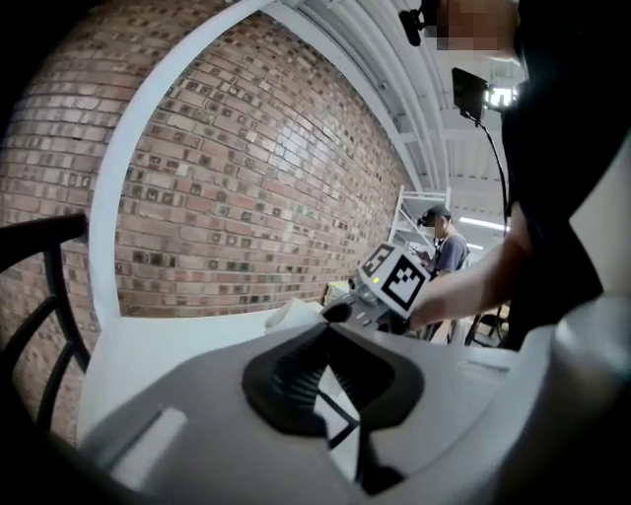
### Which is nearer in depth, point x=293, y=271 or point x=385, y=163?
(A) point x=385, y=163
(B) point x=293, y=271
B

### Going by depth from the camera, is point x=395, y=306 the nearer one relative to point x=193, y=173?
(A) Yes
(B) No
A

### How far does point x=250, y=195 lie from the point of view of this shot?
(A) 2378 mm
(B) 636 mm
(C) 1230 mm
B

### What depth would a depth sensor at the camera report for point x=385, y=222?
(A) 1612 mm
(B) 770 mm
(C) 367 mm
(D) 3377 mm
A

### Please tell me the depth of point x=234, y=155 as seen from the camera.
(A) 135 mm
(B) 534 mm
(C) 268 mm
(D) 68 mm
B

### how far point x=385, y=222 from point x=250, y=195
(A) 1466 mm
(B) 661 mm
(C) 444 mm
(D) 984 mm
A

